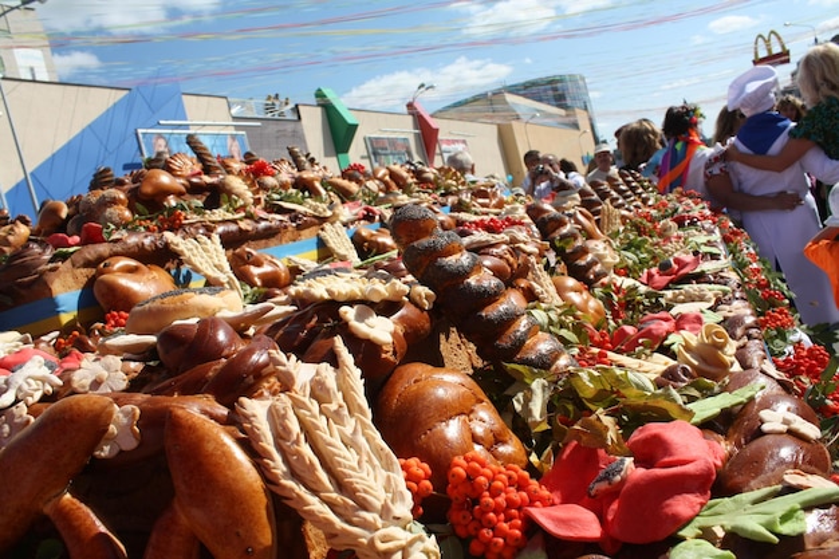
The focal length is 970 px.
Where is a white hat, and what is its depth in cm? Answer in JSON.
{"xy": [753, 90], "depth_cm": 432.1}
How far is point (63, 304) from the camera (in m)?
2.958
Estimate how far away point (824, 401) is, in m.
2.183
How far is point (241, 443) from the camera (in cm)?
178.4
